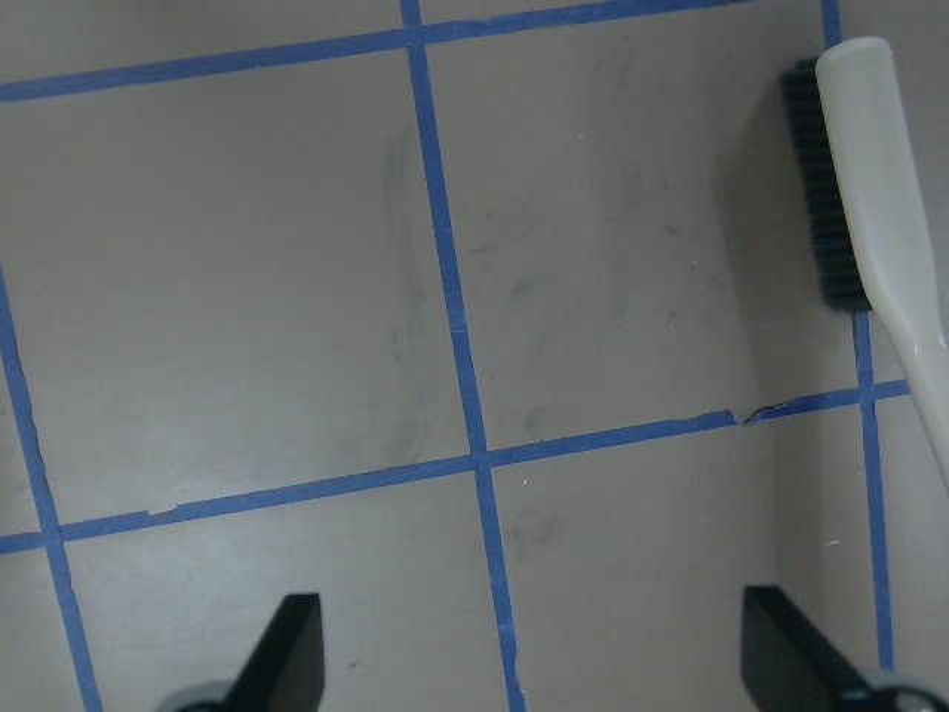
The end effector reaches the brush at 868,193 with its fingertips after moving 7 in to the right, 5 in up and 8 in forward.
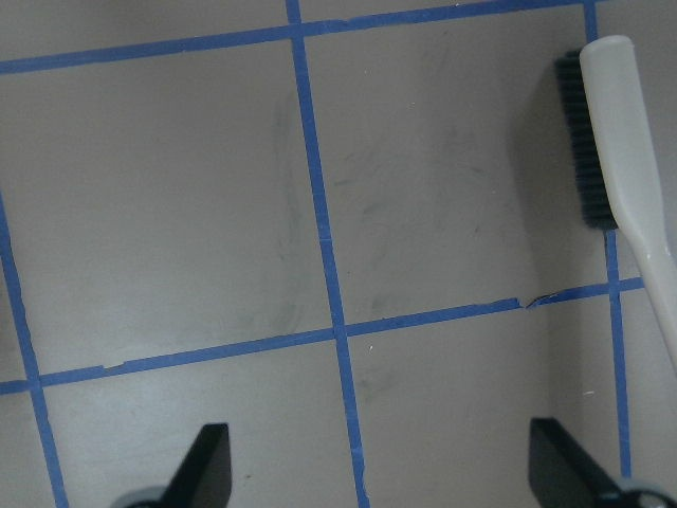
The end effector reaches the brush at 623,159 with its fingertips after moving 7 in to the right, 4 in up and 8 in forward.
